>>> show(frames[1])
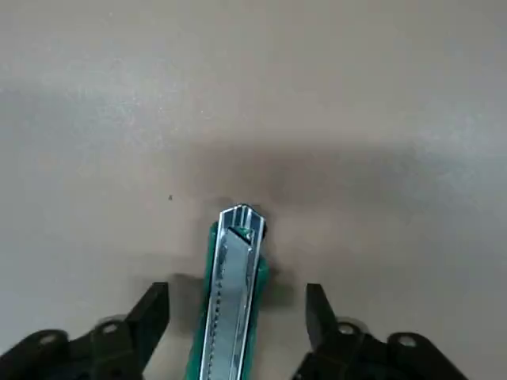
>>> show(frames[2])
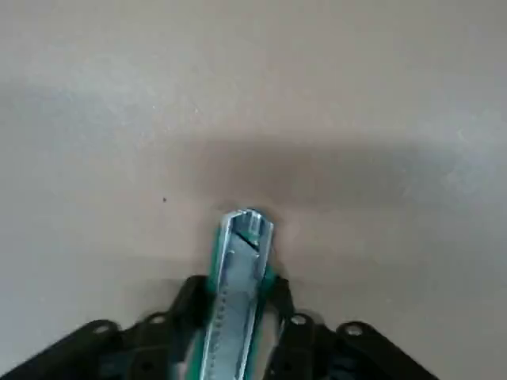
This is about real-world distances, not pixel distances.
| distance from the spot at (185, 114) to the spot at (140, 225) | 59 mm |
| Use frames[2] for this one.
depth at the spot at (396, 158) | 148 mm |
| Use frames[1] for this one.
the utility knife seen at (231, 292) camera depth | 146 mm |
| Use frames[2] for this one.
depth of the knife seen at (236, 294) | 142 mm |
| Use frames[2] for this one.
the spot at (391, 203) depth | 151 mm |
